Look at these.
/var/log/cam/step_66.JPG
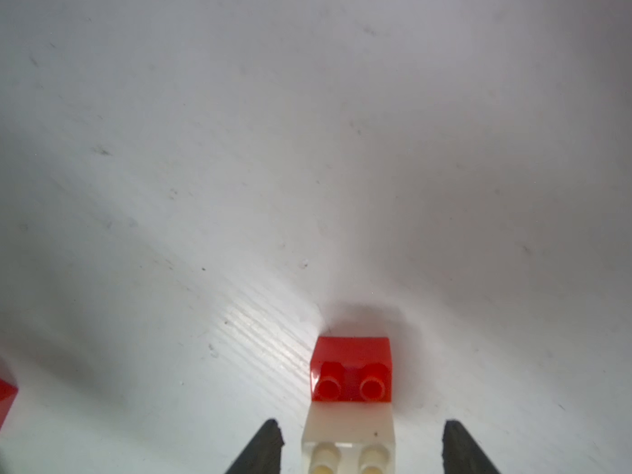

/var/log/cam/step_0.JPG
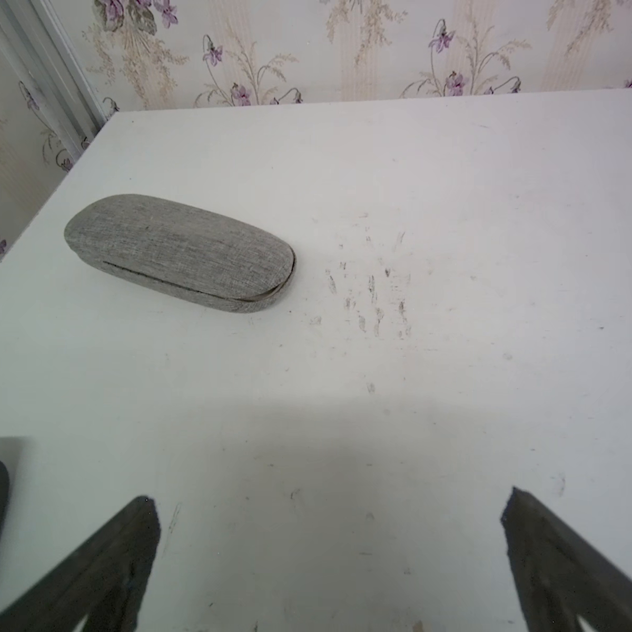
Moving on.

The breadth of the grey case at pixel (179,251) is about 6.4 centimetres.
